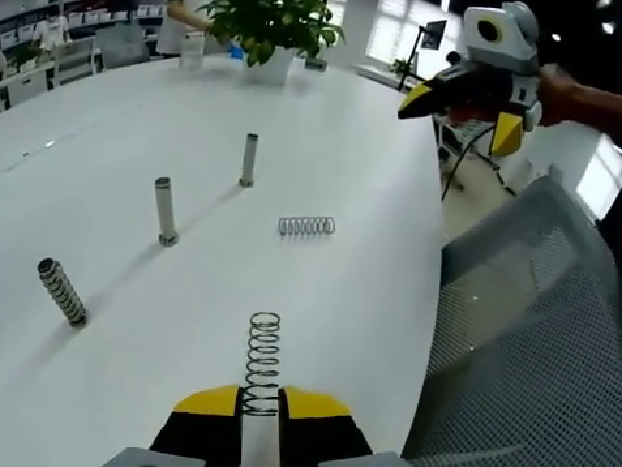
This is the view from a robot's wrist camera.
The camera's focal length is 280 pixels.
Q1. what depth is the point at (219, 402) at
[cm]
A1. Estimated at 8.0 cm.

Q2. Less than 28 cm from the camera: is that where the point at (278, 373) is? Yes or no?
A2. Yes.

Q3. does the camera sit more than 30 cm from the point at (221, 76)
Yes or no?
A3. Yes.

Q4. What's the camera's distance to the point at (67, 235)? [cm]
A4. About 17.4 cm.

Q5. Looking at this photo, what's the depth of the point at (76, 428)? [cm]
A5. Roughly 8.1 cm from the viewpoint.

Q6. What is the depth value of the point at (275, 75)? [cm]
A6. Around 71.7 cm.

